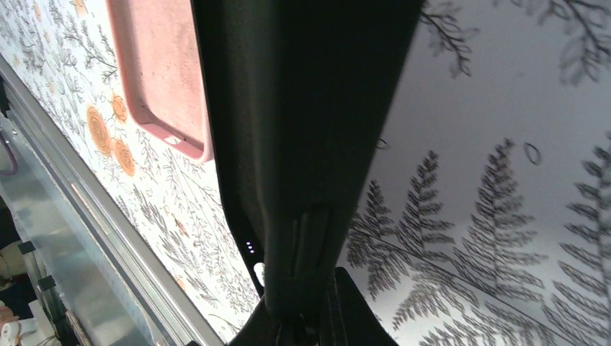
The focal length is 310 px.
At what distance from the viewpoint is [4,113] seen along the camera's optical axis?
0.450 metres

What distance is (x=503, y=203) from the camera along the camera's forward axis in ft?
0.257

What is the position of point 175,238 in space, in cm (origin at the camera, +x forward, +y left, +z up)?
(22.5, 9.6, -4.6)

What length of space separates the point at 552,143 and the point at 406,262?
0.180 ft

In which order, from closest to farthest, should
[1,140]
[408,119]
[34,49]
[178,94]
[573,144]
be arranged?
1. [573,144]
2. [408,119]
3. [178,94]
4. [34,49]
5. [1,140]

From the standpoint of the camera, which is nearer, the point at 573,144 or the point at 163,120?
the point at 573,144

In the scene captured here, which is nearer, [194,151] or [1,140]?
[194,151]

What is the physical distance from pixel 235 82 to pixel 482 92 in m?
0.074

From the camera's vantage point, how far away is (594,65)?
60 mm

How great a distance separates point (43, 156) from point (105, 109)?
10.76 inches

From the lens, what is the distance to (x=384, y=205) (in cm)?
10.1

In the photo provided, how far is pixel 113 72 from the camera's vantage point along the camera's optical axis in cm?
19.9

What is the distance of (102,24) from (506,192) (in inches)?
8.97

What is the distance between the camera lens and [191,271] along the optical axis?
226 millimetres

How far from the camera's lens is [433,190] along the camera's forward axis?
0.293 ft

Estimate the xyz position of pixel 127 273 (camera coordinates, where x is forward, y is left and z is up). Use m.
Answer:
(0.332, 0.195, -0.106)

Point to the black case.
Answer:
(302, 108)

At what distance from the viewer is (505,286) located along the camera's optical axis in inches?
3.35
